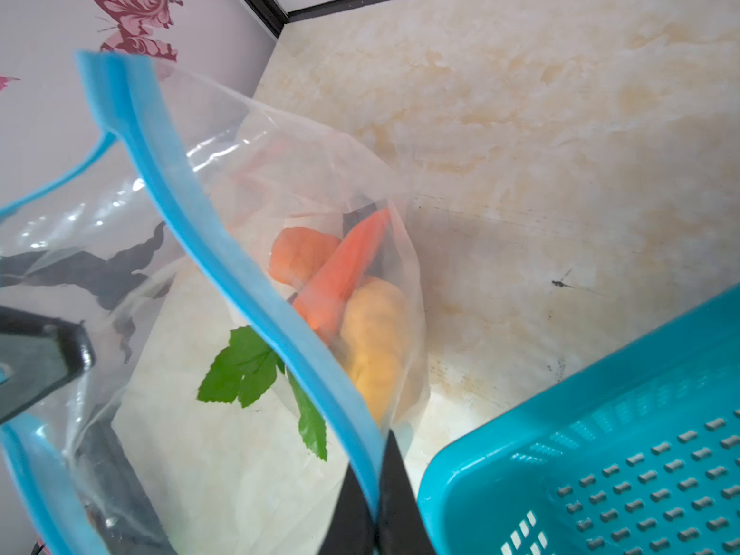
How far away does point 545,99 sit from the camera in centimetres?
27.8

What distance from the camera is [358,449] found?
7.5cm

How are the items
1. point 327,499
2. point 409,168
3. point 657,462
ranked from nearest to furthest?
point 657,462, point 327,499, point 409,168

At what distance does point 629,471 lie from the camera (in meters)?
0.197

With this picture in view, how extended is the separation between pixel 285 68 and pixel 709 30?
0.512 metres

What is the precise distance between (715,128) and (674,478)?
0.701 feet

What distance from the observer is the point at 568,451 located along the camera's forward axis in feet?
0.659

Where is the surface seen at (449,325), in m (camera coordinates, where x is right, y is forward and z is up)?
(0.069, 0.278, -0.038)

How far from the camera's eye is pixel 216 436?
39.6cm

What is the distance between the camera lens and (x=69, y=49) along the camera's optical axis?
42.2cm

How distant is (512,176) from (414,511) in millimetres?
274

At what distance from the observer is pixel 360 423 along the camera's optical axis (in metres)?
0.078

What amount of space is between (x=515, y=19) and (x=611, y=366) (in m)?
0.337

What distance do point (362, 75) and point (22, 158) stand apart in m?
0.461

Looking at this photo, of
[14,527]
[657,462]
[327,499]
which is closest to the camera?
[657,462]

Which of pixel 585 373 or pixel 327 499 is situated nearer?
pixel 585 373

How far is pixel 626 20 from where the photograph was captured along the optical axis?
0.843 ft

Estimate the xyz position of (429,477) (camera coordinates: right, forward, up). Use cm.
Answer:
(2.9, 15.8, -9.0)

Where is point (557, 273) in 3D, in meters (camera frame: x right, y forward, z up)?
(0.143, 0.243, 0.003)

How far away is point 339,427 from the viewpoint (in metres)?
0.075

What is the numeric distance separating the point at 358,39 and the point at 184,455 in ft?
1.867

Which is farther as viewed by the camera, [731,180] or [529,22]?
[529,22]

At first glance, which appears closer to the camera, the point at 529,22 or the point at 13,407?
the point at 13,407
